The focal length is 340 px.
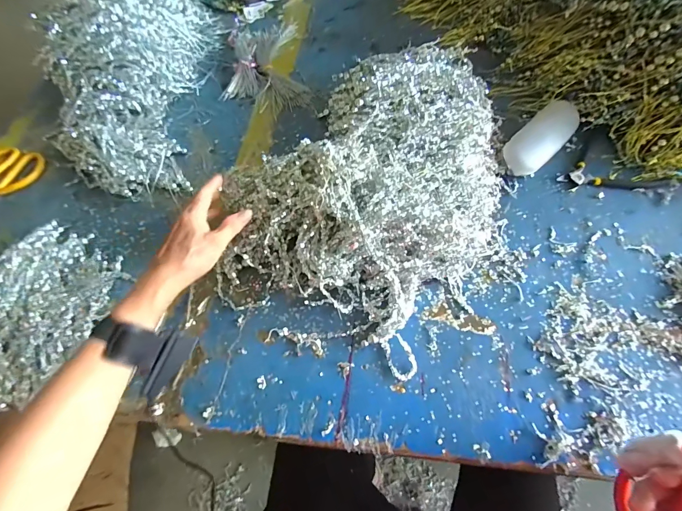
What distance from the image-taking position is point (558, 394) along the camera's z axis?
1.167 ft

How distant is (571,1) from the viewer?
0.521m

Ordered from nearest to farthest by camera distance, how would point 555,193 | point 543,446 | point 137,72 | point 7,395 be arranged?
point 543,446 → point 7,395 → point 555,193 → point 137,72

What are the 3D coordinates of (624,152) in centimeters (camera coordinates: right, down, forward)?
(43.0, -15.5, 49.8)

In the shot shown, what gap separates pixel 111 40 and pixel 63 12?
0.282ft

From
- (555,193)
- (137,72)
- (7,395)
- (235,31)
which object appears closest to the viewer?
(7,395)

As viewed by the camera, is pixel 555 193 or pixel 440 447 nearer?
pixel 440 447

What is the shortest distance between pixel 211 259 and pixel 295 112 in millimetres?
360

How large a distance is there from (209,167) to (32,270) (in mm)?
265

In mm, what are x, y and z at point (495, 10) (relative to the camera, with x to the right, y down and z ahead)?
(294, -465, 637)

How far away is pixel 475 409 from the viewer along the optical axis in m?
0.356

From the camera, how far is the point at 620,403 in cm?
34.7

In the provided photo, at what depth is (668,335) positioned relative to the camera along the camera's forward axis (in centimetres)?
37.1

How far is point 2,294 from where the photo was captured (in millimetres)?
390

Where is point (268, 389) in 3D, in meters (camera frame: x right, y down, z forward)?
(-0.081, 0.152, 0.381)

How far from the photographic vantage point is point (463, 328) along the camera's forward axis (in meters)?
0.399

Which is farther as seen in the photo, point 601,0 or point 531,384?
point 601,0

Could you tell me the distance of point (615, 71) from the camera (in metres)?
0.486

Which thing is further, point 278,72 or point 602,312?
point 278,72

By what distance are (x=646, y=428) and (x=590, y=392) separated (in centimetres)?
5.8

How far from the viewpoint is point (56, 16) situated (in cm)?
56.1

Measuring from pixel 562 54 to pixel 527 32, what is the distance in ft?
0.268

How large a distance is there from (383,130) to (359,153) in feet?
0.267
